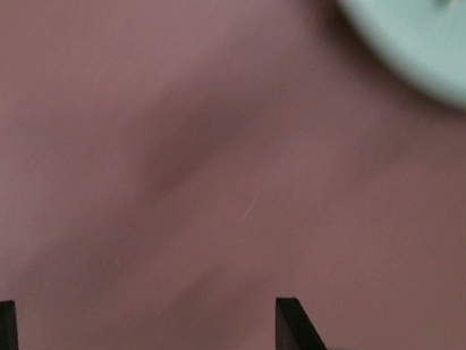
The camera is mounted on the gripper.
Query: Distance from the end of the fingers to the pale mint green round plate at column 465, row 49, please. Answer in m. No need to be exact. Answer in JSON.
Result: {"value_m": 0.17}
